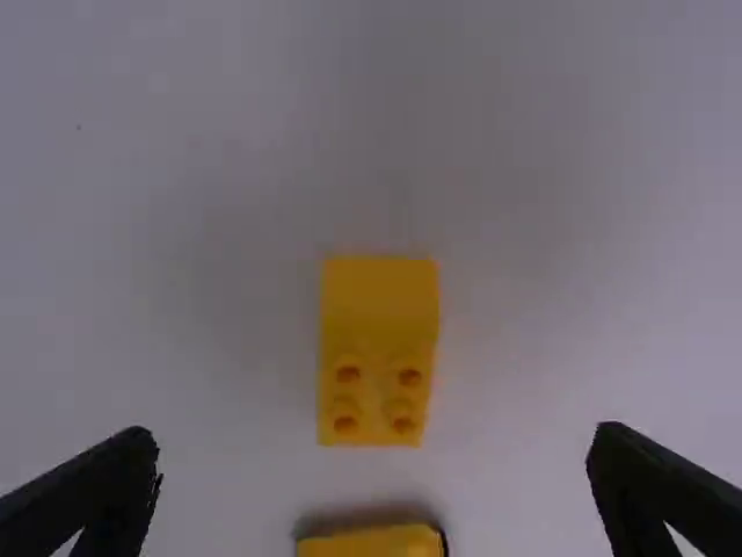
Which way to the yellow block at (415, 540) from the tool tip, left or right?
right
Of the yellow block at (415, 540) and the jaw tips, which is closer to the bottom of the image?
the yellow block at (415, 540)
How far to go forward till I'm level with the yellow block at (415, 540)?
29 millimetres
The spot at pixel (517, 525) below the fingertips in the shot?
yes
